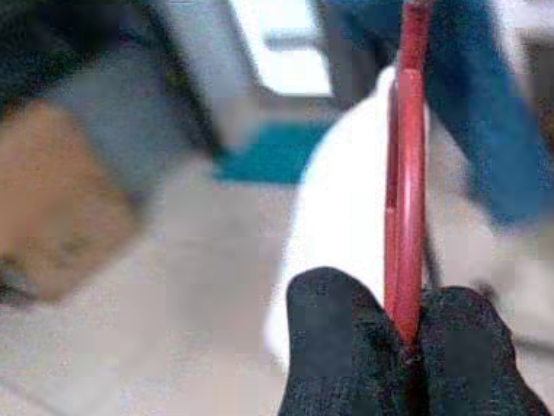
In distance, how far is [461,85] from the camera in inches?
20.27

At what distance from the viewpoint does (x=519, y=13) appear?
37.72 inches

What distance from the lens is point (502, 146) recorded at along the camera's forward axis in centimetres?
50.1

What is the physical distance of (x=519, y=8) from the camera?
95.4 centimetres

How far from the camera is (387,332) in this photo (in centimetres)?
7.3

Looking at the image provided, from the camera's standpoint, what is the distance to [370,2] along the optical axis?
508 millimetres

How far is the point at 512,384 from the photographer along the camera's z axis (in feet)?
0.207

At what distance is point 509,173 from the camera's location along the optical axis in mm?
505
